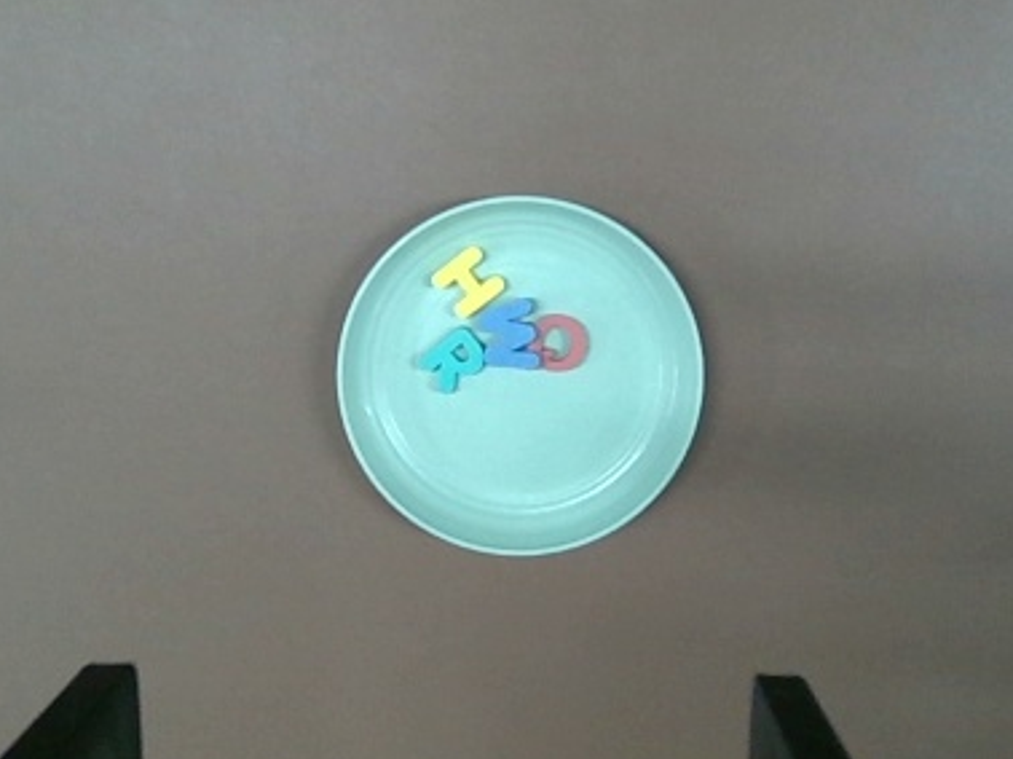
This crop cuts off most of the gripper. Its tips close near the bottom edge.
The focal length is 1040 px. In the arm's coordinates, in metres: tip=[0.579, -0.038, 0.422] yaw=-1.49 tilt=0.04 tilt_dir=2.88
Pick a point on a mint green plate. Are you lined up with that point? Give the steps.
Mint green plate: pixel (523, 462)
Where the gripper would land: (504, 350)
Error right in the image ≈ 0.010 m
Error up in the image ≈ -0.065 m
Image right, in the arm's axes = (cos(yaw), sin(yaw)) = (cos(-1.49), sin(-1.49)) = (0.081, -0.997)
Image up, in the arm's axes = (-sin(yaw), cos(yaw)) = (0.997, 0.081)
Move = error right · image right + error up · image up = 0.010 · (0.081, -0.997) + (-0.065) · (0.997, 0.081) = (-0.064, -0.015) m
Target = tip + move = (0.579, -0.038) + (-0.064, -0.015) = (0.515, -0.053) m
Distance to move = √((-0.064)² + (-0.015)²) = 0.066 m
Lined up (within 0.02 m)? 0.066 ≥ 0.02, so no
